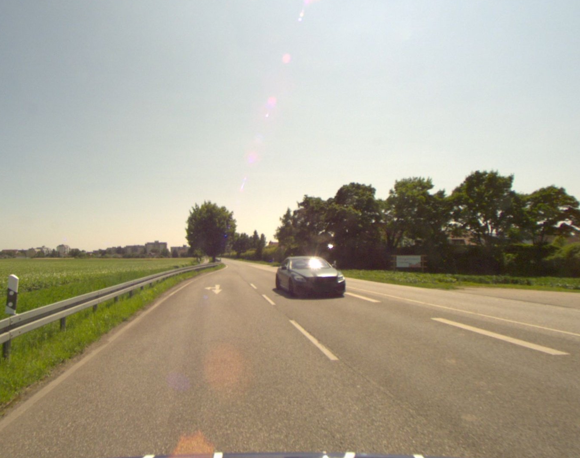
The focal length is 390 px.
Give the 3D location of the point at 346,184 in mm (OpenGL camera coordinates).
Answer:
(7530, 6426, -60381)

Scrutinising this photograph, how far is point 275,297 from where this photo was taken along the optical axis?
14.4 m

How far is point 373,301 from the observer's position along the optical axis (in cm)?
1339

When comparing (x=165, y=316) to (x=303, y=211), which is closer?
(x=165, y=316)

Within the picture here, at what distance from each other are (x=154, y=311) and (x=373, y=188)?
51.1 metres

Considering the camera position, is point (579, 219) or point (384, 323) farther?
point (579, 219)

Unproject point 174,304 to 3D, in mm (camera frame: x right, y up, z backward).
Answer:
(-4077, -2591, -12896)

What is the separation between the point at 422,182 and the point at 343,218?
14.6 m

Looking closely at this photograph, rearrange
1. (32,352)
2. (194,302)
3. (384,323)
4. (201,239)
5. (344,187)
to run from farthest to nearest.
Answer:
1. (201,239)
2. (344,187)
3. (194,302)
4. (384,323)
5. (32,352)

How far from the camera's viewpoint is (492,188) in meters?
64.5

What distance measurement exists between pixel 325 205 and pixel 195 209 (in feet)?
82.4

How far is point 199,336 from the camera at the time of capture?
302 inches

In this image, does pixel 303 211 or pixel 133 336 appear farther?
pixel 303 211

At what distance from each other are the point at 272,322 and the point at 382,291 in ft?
29.0

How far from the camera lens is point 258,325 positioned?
8844mm

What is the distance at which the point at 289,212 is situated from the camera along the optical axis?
57826 mm

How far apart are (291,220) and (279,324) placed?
49.4 metres

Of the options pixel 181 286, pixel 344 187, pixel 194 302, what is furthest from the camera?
pixel 344 187

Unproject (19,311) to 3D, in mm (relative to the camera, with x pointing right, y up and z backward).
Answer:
(-5945, -1792, -7531)

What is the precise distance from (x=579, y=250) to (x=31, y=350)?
7372 centimetres

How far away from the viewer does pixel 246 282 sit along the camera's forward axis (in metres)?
22.8

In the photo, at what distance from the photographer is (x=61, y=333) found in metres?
6.52

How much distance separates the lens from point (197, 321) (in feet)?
31.5
